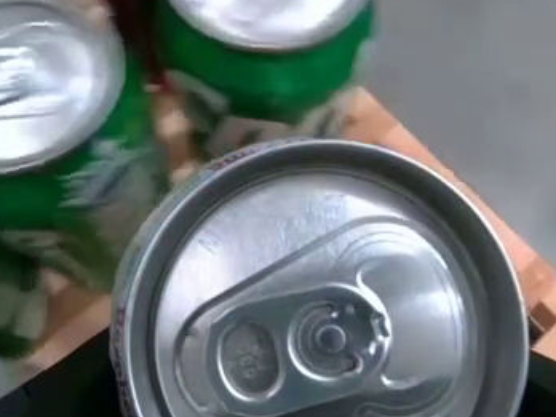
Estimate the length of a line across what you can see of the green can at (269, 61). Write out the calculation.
Physical span ≈ 5.7 cm
Endpoints: (163, 61), (360, 61)
Span in pixels = 360 − 163 = 197 px
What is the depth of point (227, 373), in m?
0.073
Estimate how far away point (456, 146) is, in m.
1.340
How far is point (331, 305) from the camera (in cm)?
7.3
